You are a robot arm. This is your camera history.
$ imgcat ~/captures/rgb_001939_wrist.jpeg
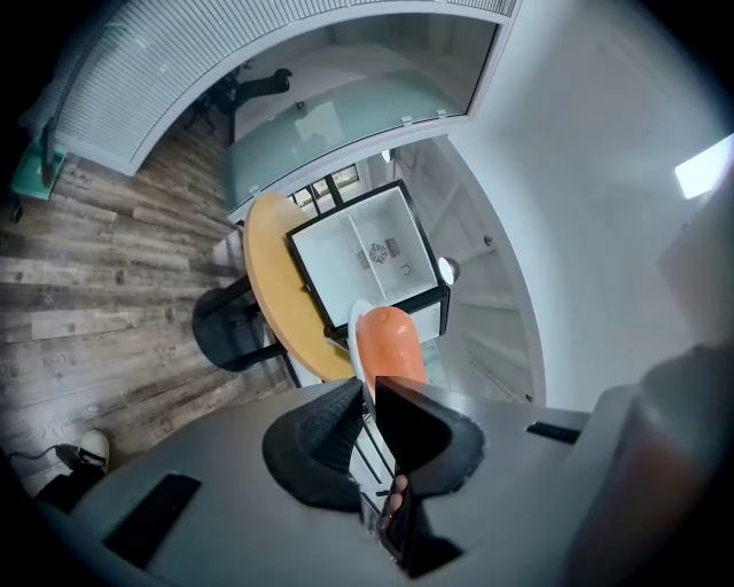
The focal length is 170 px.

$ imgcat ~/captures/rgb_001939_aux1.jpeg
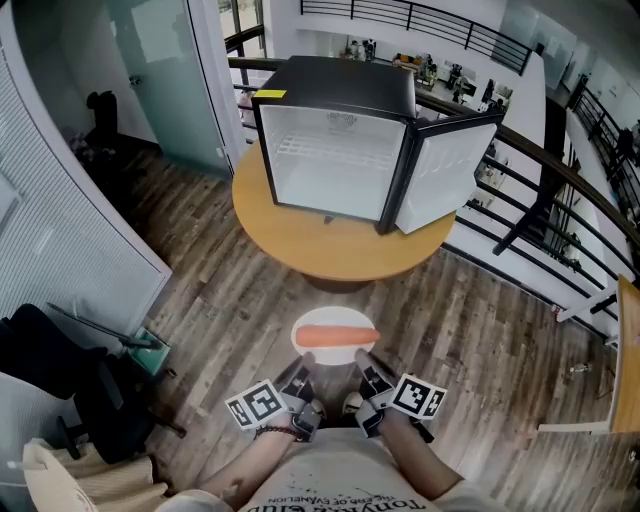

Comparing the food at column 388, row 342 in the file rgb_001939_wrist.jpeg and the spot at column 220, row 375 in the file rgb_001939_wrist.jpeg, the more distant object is the spot at column 220, row 375 in the file rgb_001939_wrist.jpeg.
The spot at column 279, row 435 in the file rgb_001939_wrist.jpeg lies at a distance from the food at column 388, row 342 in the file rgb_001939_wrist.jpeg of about 9.0 cm.
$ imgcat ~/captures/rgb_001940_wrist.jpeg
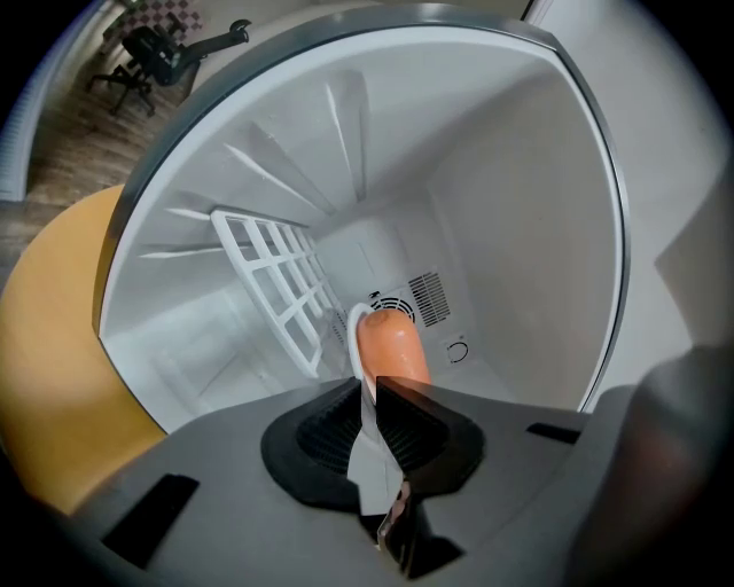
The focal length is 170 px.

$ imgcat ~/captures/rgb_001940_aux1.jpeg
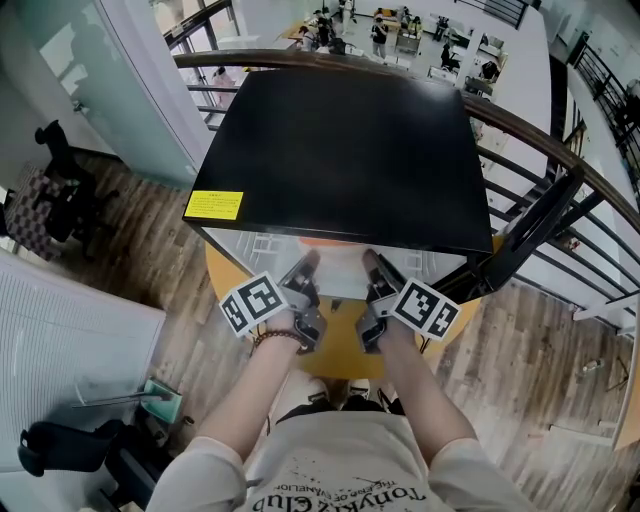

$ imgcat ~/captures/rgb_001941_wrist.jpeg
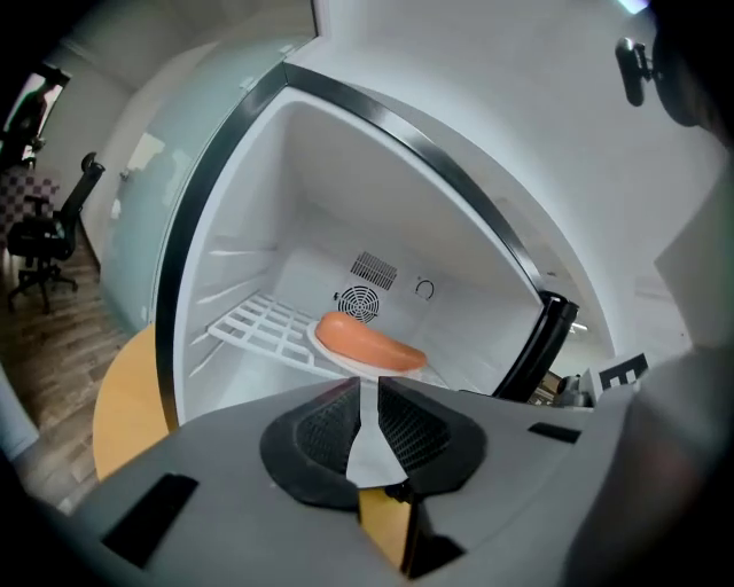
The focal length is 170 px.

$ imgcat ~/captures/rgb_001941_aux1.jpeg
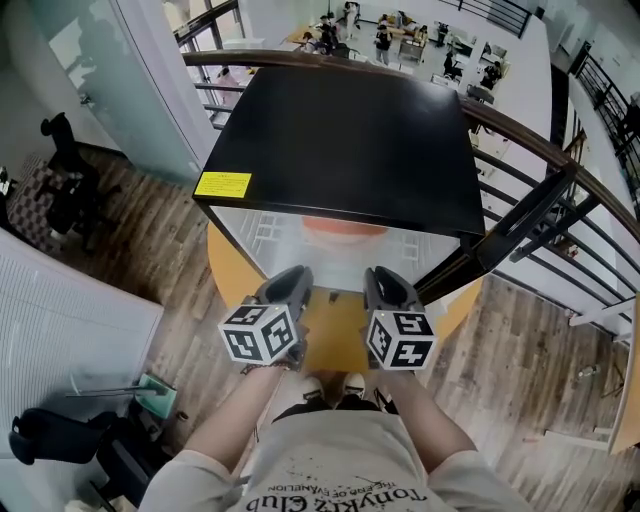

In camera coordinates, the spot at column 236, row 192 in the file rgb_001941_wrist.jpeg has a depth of 9.1 cm.
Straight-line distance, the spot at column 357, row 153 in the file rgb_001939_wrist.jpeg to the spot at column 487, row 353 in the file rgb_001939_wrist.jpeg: 506.5 cm.
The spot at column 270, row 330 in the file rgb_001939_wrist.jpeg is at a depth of 129.0 cm.
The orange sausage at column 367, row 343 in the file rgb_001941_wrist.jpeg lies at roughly 20.2 cm from the camera.
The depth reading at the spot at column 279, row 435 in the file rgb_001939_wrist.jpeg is 4.6 cm.
